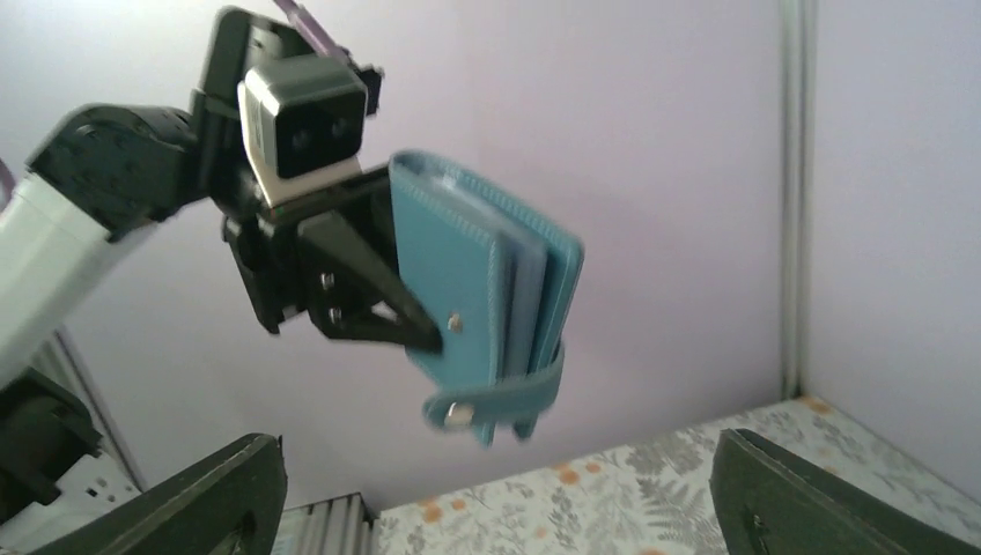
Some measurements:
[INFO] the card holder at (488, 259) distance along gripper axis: 69 millimetres
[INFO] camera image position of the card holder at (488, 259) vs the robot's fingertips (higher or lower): higher
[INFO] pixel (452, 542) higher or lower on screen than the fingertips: lower
